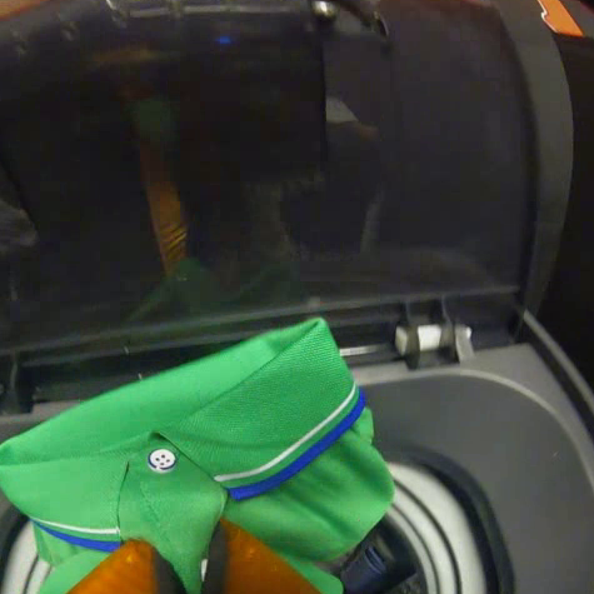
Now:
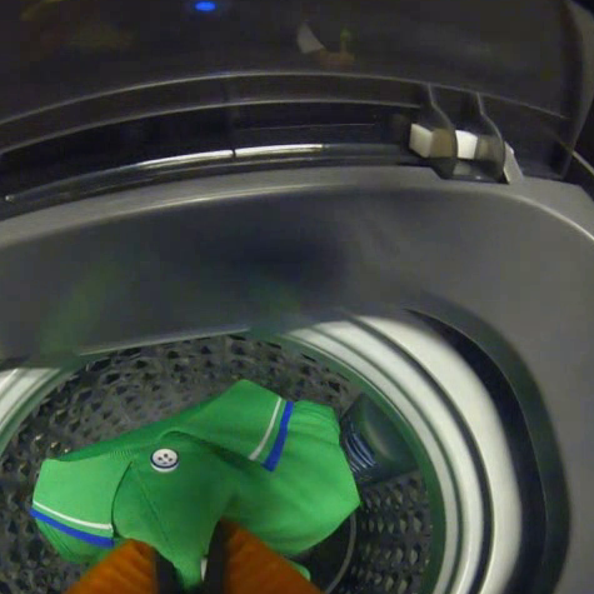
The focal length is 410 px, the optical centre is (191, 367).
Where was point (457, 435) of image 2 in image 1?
[437, 541]
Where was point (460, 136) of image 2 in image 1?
[424, 335]
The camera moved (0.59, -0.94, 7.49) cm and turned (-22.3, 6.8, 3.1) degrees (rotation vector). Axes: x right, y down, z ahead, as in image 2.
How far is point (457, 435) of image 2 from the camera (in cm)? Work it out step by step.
Match in image 1: (437, 541)
Lens distortion: too large to triangulate
Depth: about 13.8 cm
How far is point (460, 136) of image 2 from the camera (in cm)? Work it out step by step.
Match in image 1: (424, 335)
Lens distortion: too large to triangulate
Depth: about 8.2 cm
